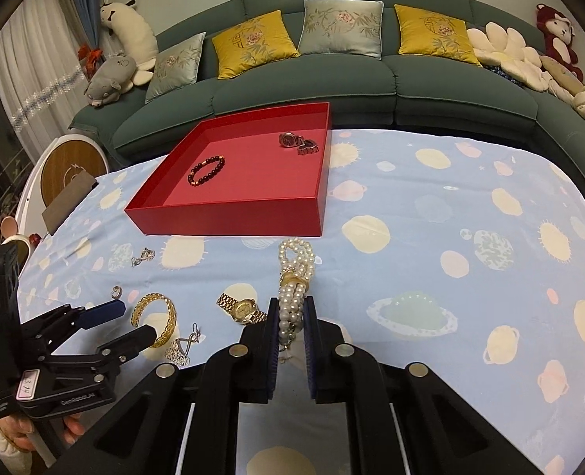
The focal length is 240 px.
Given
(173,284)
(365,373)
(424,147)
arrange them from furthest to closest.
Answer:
(424,147), (173,284), (365,373)

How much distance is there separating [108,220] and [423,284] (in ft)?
1.531

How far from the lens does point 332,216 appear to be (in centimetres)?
24.2

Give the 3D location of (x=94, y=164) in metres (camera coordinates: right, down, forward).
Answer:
(-1.091, -0.409, 0.949)

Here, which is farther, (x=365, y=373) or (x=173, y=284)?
(x=173, y=284)

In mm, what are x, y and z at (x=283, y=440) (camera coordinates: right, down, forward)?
(-6, 138, 120)

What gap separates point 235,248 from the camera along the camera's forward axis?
237mm

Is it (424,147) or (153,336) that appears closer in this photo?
(153,336)

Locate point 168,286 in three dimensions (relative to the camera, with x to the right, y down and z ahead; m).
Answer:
(-0.129, 0.051, 0.223)

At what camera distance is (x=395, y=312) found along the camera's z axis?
0.166 metres

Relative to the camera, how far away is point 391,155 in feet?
0.961

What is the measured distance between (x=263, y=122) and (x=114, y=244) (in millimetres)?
315

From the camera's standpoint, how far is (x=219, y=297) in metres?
0.207

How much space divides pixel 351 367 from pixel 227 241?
204 millimetres

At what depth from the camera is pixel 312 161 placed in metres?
0.313

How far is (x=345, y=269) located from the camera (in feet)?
0.656

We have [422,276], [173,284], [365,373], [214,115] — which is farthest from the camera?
[214,115]

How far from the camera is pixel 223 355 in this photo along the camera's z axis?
0.072 meters

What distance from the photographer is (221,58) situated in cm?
97.6

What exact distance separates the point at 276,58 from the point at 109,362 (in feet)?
4.135

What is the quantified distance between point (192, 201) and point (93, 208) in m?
0.317

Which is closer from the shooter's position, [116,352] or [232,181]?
[116,352]

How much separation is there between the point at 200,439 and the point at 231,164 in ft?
1.185
